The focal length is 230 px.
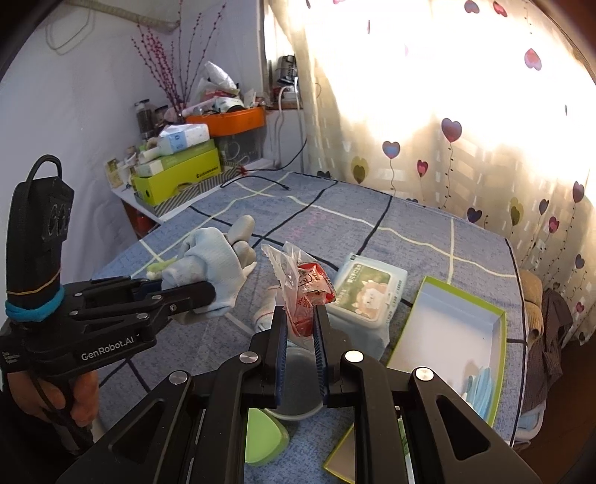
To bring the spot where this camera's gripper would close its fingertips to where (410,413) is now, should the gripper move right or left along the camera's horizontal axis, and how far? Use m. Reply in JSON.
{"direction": "right", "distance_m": 0.037}

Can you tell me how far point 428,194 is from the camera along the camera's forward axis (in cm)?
55.2

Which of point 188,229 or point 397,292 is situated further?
point 188,229

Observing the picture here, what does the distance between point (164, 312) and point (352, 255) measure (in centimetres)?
24.0

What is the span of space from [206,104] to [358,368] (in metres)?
0.865

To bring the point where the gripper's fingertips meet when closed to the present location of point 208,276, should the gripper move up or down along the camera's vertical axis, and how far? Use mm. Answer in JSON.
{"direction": "up", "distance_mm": 20}

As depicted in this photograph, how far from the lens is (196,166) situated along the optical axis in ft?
2.091

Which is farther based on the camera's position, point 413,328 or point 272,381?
point 413,328

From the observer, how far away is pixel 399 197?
55.9 centimetres

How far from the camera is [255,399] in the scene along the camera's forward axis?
0.212 ft

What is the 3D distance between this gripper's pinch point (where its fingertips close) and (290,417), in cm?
10.1

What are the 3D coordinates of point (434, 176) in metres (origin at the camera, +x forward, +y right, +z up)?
(0.528, 0.380, 0.213)

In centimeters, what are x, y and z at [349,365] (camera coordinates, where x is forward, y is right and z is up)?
(7.3, 1.8, -4.0)

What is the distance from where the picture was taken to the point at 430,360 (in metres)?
0.226

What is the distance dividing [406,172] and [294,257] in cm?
51.0

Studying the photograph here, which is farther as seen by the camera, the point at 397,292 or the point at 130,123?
the point at 130,123

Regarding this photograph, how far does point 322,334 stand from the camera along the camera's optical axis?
9.3 centimetres

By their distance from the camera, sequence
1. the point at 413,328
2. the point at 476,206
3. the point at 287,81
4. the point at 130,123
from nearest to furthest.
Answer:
the point at 413,328
the point at 476,206
the point at 287,81
the point at 130,123

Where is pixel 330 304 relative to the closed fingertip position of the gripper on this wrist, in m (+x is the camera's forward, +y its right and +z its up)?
(0.091, 0.031, -0.014)

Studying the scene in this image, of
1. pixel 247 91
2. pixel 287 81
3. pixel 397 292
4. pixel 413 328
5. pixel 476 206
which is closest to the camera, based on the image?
pixel 397 292

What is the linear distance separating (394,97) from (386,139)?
0.123 meters

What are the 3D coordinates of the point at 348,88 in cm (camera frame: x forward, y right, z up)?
(48.5, 13.7, 44.1)

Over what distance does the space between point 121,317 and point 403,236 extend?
447 mm

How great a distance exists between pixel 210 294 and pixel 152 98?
122.7cm

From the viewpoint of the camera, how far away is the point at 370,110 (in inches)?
19.24

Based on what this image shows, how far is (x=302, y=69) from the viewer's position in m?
0.464

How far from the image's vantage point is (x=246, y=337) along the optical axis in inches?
10.67
